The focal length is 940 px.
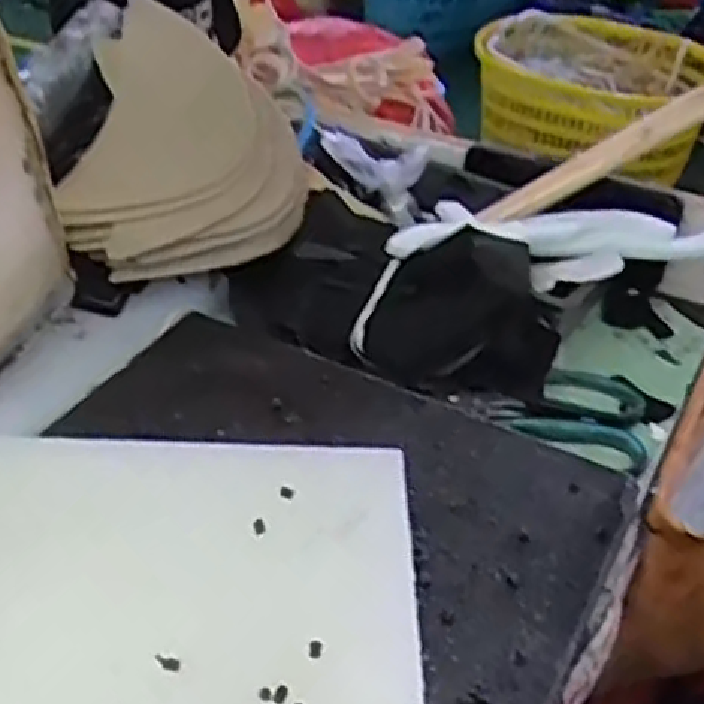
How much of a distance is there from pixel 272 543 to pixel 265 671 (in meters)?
0.067

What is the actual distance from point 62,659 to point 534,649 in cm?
20.6

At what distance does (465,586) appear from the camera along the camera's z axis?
447mm

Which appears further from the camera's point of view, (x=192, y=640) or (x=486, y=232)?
(x=486, y=232)

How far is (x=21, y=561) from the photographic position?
419mm

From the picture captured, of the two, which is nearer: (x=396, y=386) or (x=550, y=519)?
(x=550, y=519)

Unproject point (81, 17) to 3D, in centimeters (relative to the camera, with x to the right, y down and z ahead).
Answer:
(-19.2, -23.7, 67.5)

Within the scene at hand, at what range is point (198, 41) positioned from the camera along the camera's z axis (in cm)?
64.0

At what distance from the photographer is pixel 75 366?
1.852 ft

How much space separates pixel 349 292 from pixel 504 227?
0.375 ft

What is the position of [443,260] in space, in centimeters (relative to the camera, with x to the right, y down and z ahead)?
(5.6, -5.6, 59.0)

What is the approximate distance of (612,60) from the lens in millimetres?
2447

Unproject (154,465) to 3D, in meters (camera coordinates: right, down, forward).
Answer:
(-0.098, 0.057, 0.467)

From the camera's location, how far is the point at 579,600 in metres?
0.443

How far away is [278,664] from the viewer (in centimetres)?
37.9

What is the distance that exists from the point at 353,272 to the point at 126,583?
27.8cm

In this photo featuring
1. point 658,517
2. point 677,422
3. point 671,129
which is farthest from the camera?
point 671,129

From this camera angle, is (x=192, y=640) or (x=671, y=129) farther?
(x=671, y=129)

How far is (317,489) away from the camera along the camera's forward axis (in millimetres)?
456

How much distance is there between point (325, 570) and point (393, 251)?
0.255m

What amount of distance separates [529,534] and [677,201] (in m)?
0.312

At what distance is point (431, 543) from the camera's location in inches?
18.33

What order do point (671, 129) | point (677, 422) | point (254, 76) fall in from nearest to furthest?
1. point (677, 422)
2. point (671, 129)
3. point (254, 76)
